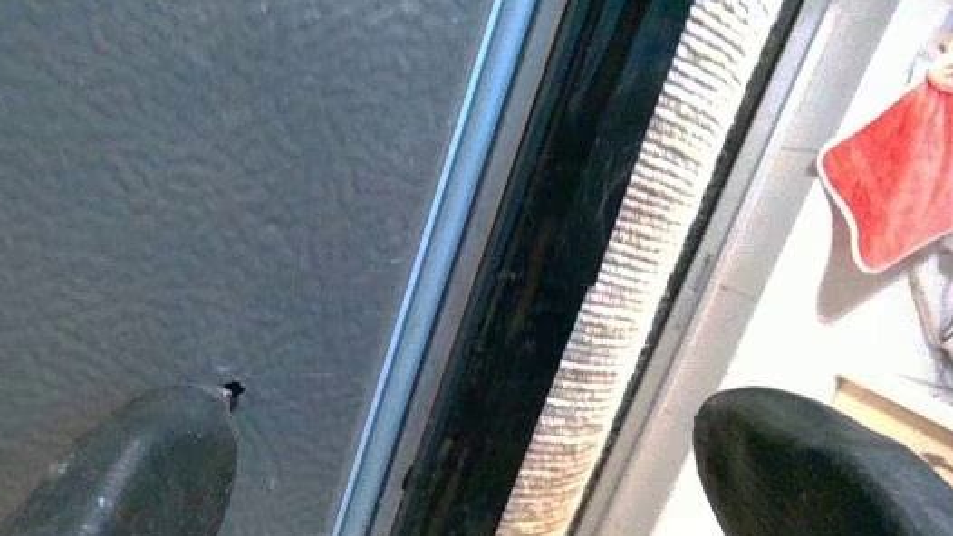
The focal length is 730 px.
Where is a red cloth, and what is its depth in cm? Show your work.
Position in the image: (903, 183)
Edges: (873, 120), (943, 236)
Size in pixels = sqrt((943 - 873)**2 + (236 - 120)**2) = 135 px
Real size ~ 19.0 cm
Depth = focal length * real size / size in pixels = 730 * 19.0 / 135 = 102.7 cm
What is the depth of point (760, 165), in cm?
106.1
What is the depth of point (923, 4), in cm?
92.8
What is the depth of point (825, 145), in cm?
99.3
